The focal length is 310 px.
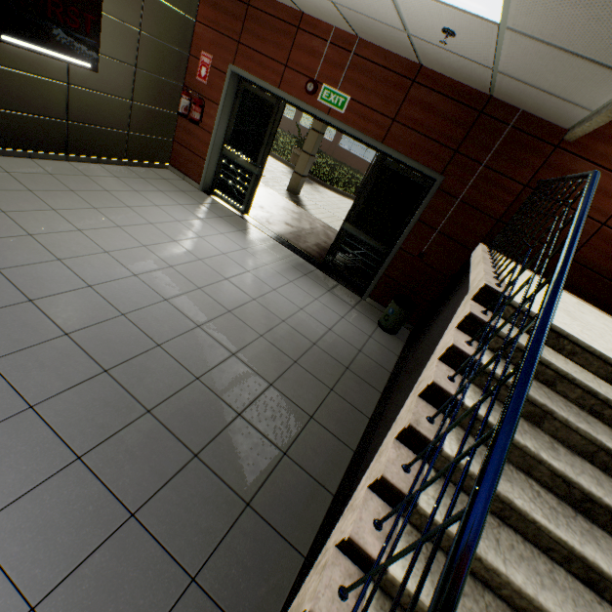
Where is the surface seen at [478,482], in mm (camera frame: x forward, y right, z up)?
(1050, 580, -594)

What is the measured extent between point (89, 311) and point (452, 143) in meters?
4.84

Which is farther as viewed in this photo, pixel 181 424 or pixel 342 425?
pixel 342 425

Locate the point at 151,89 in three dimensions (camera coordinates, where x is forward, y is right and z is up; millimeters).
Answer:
(5497, -2714, 3809)

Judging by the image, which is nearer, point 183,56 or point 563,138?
point 563,138

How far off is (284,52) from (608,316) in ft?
19.5

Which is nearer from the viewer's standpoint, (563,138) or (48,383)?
(48,383)

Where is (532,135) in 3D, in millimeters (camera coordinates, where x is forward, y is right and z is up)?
(3923, 2825, 2131)

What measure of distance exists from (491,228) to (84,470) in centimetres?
514

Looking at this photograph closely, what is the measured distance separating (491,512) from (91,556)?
2.22 meters

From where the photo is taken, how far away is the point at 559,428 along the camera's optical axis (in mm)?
2059

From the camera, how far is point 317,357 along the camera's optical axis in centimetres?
374

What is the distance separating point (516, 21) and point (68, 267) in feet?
14.2

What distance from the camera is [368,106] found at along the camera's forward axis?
4644mm

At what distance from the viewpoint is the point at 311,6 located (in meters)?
4.14

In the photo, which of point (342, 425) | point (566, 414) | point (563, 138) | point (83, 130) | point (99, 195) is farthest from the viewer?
point (83, 130)

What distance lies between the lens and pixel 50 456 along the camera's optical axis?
1890 mm

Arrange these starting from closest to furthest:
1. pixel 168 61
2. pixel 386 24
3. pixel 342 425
pixel 342 425 → pixel 386 24 → pixel 168 61

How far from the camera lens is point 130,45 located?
15.9 ft

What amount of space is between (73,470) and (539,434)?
294cm

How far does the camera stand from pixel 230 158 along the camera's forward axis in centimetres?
612

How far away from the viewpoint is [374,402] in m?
3.53

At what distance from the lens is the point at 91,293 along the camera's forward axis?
3054 mm
